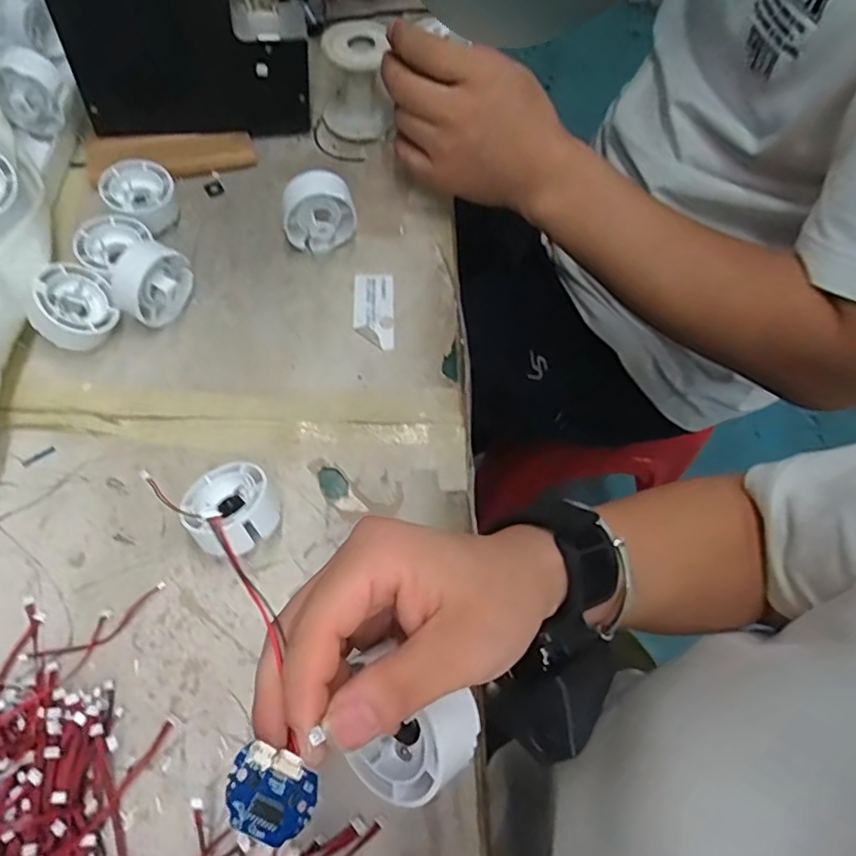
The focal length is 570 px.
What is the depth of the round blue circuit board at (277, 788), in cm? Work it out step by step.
Edges: (287, 751), (253, 843)
Actual size ≈ 2.8 cm
Size in the image = √((287 − 253)² + (843 − 751)²) = 98 px
Depth = focal length × actual size ÷ size in the image = 570 × 2.8 ÷ 98 = 16.3 cm
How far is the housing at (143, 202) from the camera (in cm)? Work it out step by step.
Edges: (99, 196), (176, 196)
Actual size ≈ 6.0 cm
Size in the image = 176 − 99 = 77 px
Depth = focal length × actual size ÷ size in the image = 570 × 6.0 ÷ 77 = 44.4 cm
